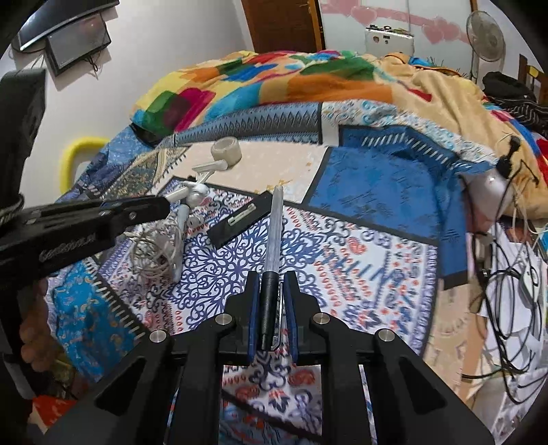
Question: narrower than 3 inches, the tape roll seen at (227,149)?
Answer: yes

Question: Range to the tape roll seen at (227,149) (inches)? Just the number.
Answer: 9.2

